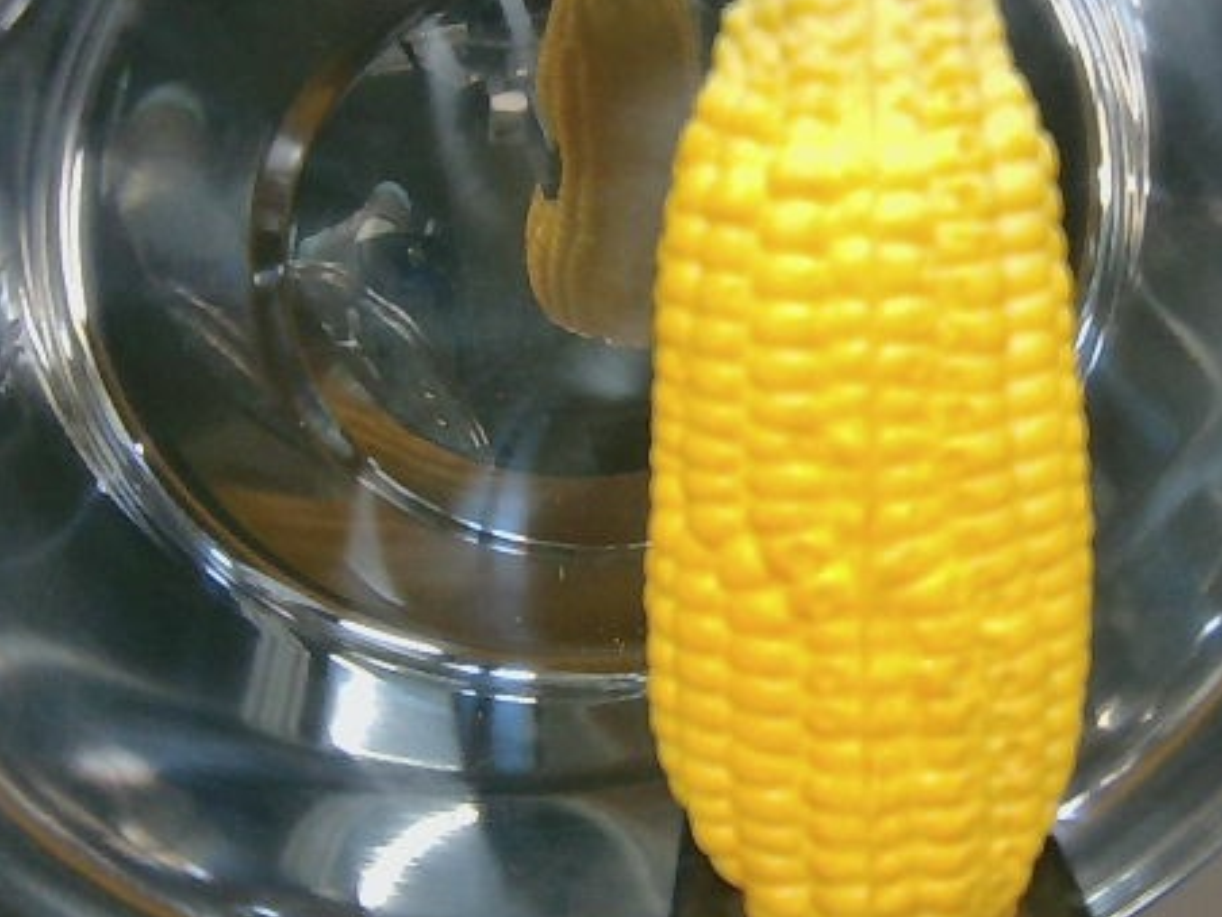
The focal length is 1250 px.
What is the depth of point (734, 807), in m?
0.133
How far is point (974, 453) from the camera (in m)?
0.119
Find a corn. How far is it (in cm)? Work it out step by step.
Position in the image: (871, 555)
Edges: (655, 421), (1082, 421)
Apparent span = 1082 − 655 = 427 px
Real span ≈ 4.3 cm
Depth = focal length × real span ÷ apparent span = 1250 × 4.3 ÷ 427 = 12.6 cm
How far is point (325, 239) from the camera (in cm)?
23.3
